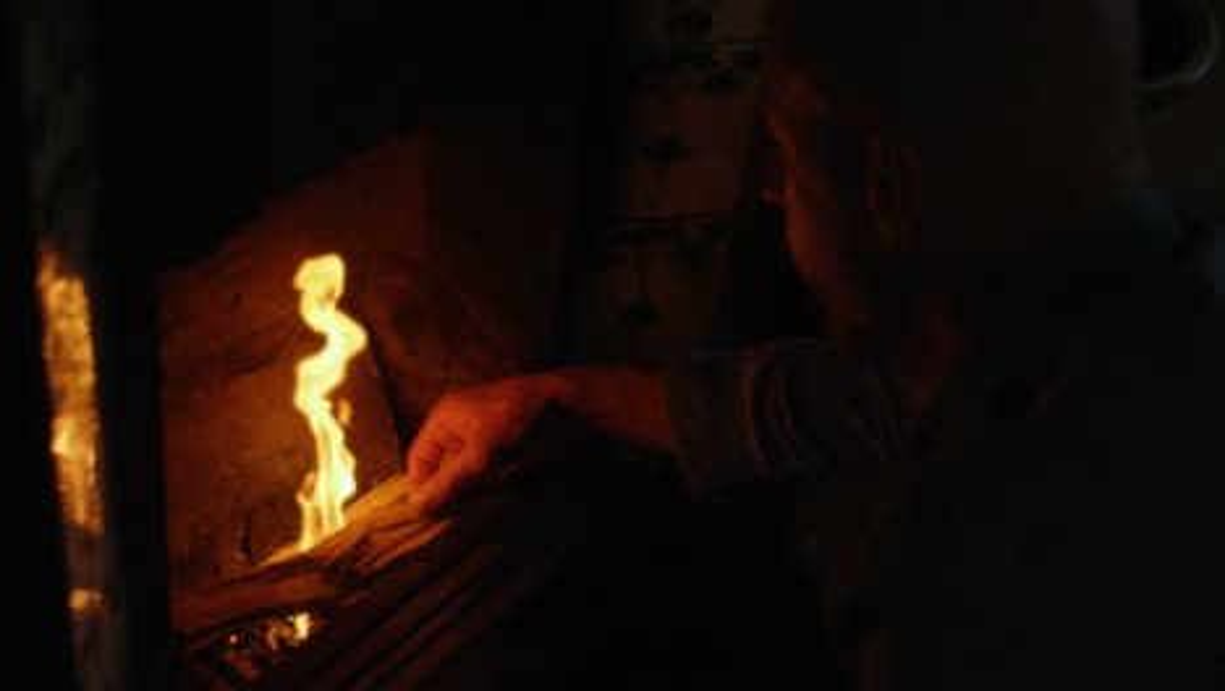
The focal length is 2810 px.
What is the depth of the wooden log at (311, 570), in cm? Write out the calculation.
Opposite edges: (181, 635), (415, 508)
Actual size: about 17.0 cm
Size in pixels = sqrt((415 - 181)^2 + (635 - 508)^2) = 266 px
Distance = focal length * actual size / size in pixels = 2810 * 17.0 / 266 = 179.6 cm
